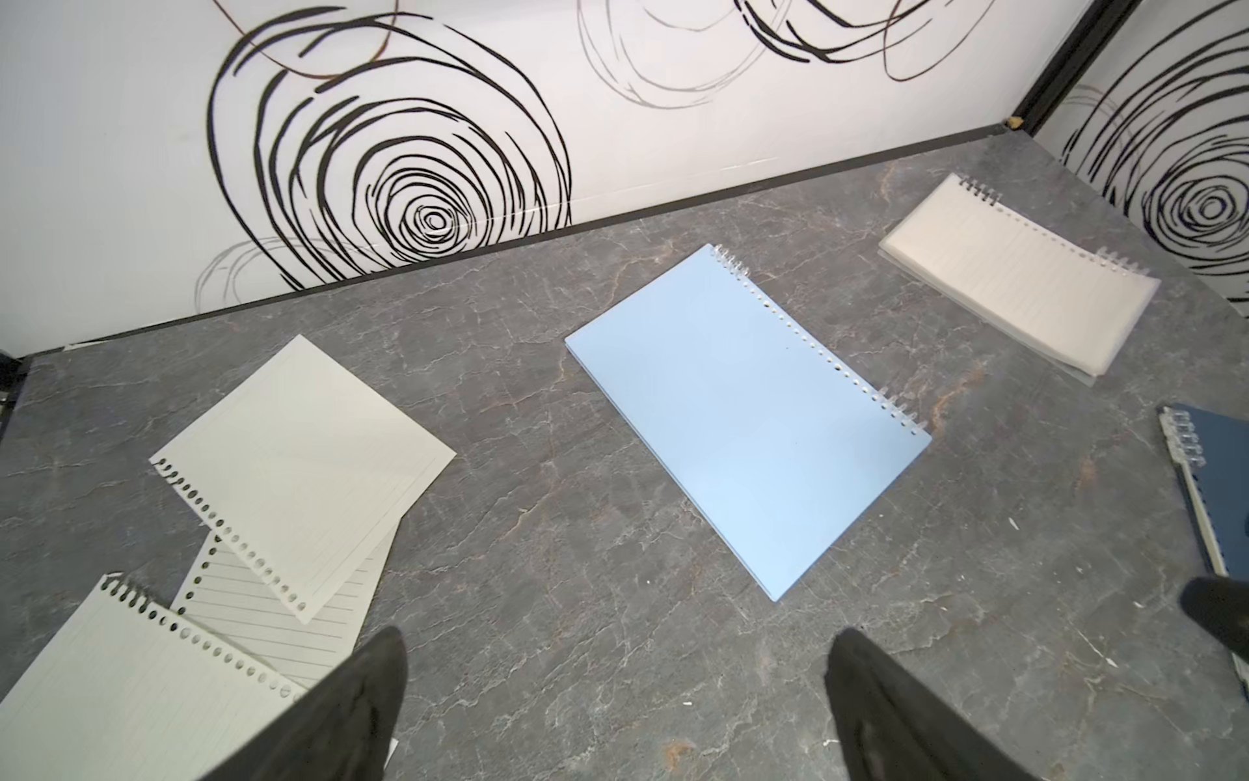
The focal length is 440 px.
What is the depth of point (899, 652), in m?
0.292
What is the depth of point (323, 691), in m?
0.073
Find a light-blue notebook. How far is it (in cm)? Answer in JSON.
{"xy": [774, 435], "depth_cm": 36.3}
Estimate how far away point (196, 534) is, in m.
0.331
